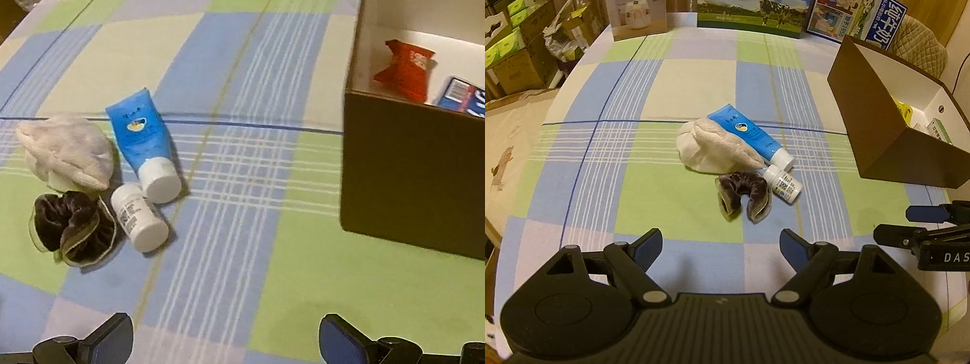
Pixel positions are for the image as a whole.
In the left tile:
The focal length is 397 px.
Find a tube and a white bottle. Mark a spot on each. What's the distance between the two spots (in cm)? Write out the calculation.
Tube: pixel (143, 146), depth ≈ 30.4 cm
White bottle: pixel (140, 218), depth ≈ 26.1 cm
Gap across the image ≈ 5.9 cm
Depth gap = 30.4 − 26.1 = 4.3 cm
Distance = √(gap across the image² + depth gap²) = √(5.9² + 4.3²) = 7.3 cm
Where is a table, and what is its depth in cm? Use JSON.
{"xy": [227, 283], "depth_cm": 25.3}
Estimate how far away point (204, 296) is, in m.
0.252
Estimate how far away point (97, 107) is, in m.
0.374
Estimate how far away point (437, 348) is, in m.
0.202
